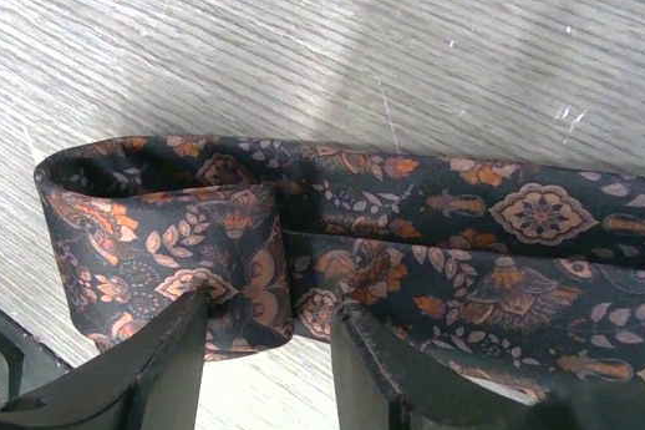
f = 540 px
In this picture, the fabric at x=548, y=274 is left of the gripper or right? right
